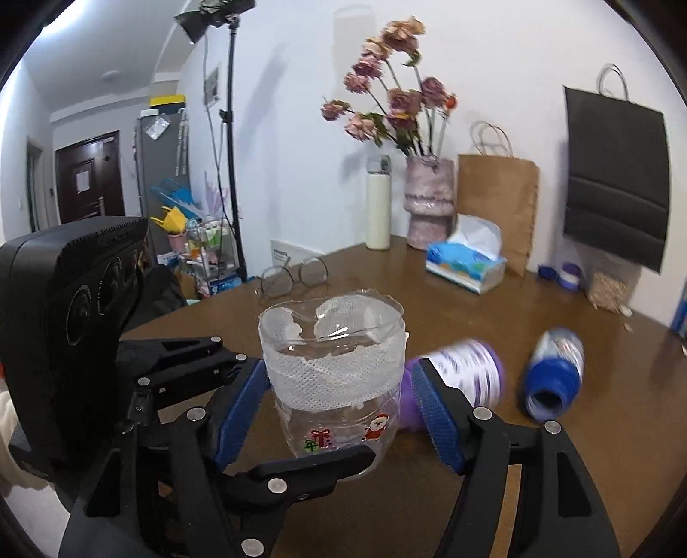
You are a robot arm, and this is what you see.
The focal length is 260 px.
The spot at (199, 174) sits 191.5 centimeters from the camera.
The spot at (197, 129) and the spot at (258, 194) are 123.5 centimeters apart.
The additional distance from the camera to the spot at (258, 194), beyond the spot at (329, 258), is 72.2 centimeters.
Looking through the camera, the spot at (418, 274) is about 50.3 centimeters away.
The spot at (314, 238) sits 110.8 centimeters from the camera.
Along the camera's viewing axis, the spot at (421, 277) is 48.8 centimeters out.
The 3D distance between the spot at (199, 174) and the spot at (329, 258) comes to 202.6 centimeters.
